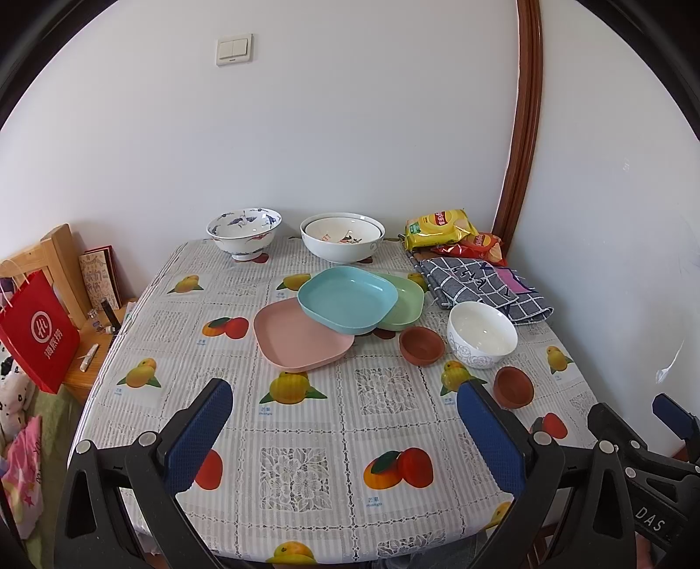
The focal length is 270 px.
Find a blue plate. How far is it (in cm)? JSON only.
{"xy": [348, 299], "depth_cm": 44.9}
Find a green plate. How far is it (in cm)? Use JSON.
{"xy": [407, 310], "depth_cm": 48.8}
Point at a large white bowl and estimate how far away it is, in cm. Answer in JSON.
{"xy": [336, 224], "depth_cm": 67.8}
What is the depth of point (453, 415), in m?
0.322
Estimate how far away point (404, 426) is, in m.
0.312
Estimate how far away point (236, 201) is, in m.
0.643
